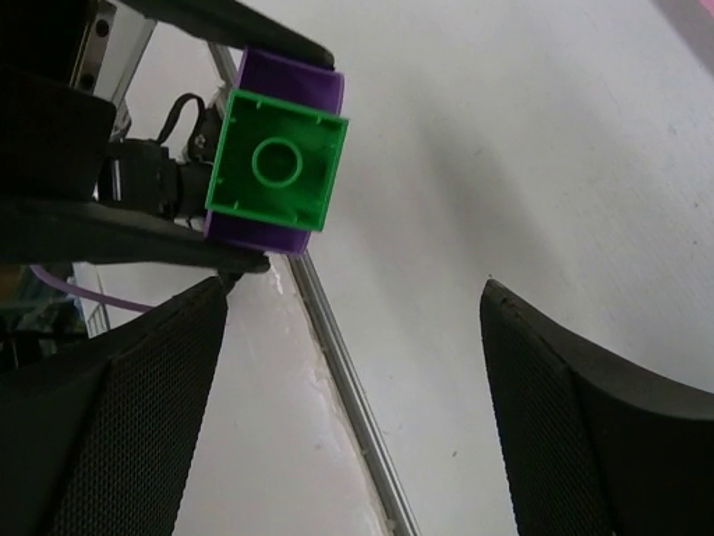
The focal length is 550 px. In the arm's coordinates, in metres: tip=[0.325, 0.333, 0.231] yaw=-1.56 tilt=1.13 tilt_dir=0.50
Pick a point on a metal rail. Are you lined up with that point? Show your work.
Metal rail: pixel (347, 388)
Where the gripper would land if it went straight down: (641, 271)
Gap right in the picture ≈ -0.249 m
Gap up in the picture ≈ -0.110 m
Picture right, in the arm's axes = (cos(yaw), sin(yaw)) = (cos(-1.56), sin(-1.56)) = (0.011, -1.000)
Picture up, in the arm's axes = (-sin(yaw), cos(yaw)) = (1.000, 0.011)
Move = gap right * picture right + gap up * picture up = -0.249 * (0.011, -1.000) + (-0.110) * (1.000, 0.011) = (-0.113, 0.248) m
New position = tip + move = (0.325, 0.333) + (-0.113, 0.248) = (0.212, 0.581) m
Distance to move = sqrt((-0.113)^2 + 0.248^2) = 0.273 m
Lined up (within 0.02 m)? 0.273 >= 0.02, so no
